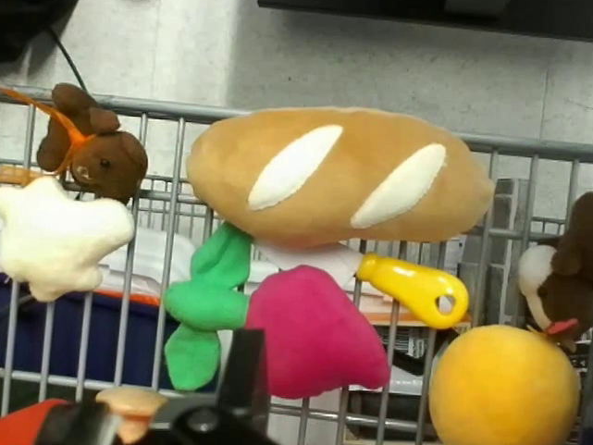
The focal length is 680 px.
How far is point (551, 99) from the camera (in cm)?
105.1
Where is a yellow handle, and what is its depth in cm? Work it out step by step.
Pixel: (417, 290)
Endpoints: (370, 254), (466, 318)
Size in pixels = sqrt((466 - 370)**2 + (318 - 254)**2) = 115 px
Physical size ~ 5.6 cm
Depth = focal length * physical size / size in pixels = 680 * 5.6 / 115 = 33.1 cm
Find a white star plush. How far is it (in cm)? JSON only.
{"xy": [60, 237], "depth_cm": 32.7}
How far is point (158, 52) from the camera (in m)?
1.065
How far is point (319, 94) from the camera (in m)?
1.064
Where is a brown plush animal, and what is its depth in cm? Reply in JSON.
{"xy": [587, 259], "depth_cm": 30.1}
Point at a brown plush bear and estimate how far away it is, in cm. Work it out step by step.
Pixel: (107, 156)
Endpoints: (48, 121), (145, 177)
Size in pixels = sqrt((145 - 48)**2 + (177 - 121)**2) = 112 px
Physical size ~ 5.3 cm
Depth = focal length * physical size / size in pixels = 680 * 5.3 / 112 = 32.2 cm
